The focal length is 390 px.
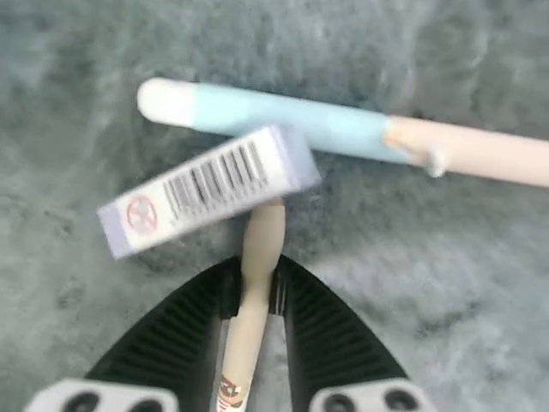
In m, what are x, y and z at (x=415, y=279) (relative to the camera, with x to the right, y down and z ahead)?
(0.045, 0.025, 0.132)

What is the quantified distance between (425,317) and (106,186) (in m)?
0.116

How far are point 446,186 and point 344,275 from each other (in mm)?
44

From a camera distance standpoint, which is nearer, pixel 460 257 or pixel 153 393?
pixel 153 393

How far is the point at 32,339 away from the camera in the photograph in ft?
0.478

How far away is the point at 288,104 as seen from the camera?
0.343 feet

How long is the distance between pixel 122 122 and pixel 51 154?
2.4 centimetres

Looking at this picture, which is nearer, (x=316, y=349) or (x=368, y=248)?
(x=316, y=349)

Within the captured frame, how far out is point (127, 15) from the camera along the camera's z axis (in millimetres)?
98

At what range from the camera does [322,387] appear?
82 mm

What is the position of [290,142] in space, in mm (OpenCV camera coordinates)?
(2, -16, 97)

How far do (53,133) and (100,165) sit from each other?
0.015 m

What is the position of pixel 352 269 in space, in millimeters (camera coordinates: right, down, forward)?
(24, 21, 130)

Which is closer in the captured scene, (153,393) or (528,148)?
(153,393)

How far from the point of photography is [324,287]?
116 millimetres

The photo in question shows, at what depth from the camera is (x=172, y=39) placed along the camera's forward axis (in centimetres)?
10.0

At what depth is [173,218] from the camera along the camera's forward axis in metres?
0.106

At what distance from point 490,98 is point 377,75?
0.104 ft

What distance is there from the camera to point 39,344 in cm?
14.7

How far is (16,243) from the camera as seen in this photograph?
0.127 m

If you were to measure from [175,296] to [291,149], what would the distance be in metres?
0.051
